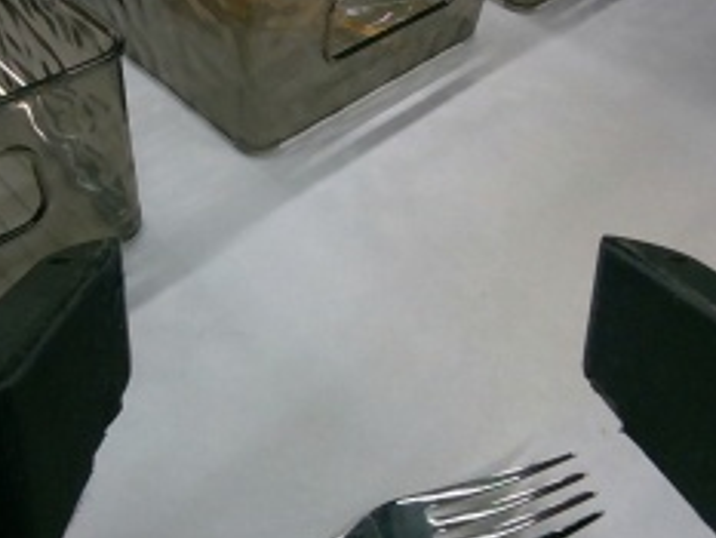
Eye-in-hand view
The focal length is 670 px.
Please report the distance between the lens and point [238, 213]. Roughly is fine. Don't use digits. Two hundred forty-five millimetres
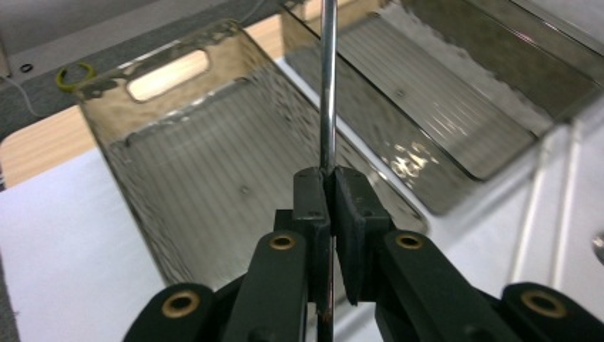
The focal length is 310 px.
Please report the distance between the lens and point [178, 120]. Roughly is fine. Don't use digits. Three hundred thirty-three millimetres
